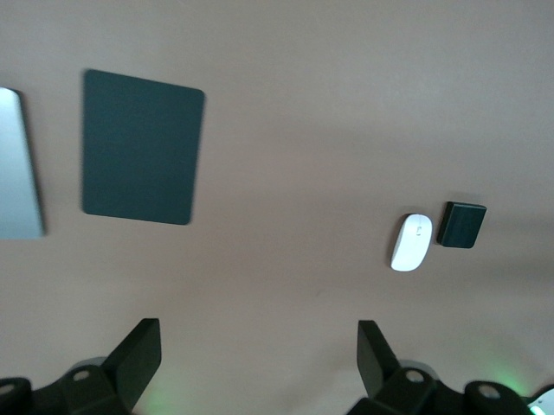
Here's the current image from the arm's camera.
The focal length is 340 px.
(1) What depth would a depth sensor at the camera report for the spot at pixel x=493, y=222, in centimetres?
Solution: approximately 64.2cm
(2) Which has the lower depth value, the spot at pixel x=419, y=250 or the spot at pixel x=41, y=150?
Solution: the spot at pixel x=41, y=150
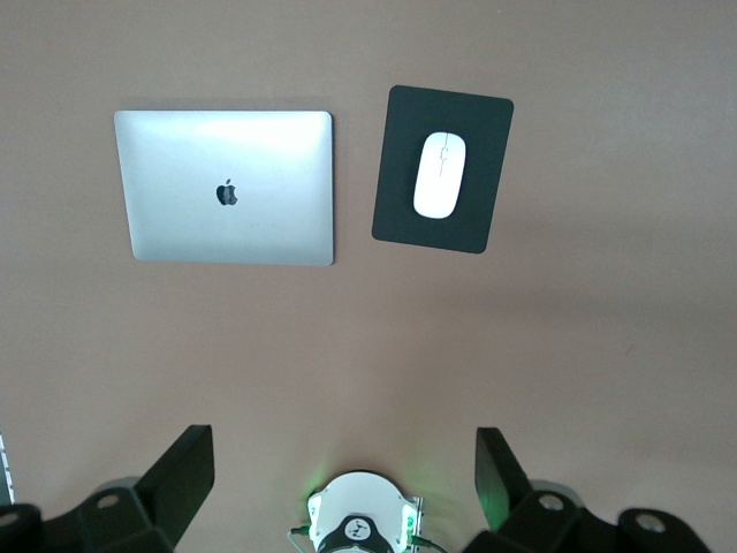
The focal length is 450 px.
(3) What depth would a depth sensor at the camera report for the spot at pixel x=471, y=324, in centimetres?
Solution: approximately 67.1cm
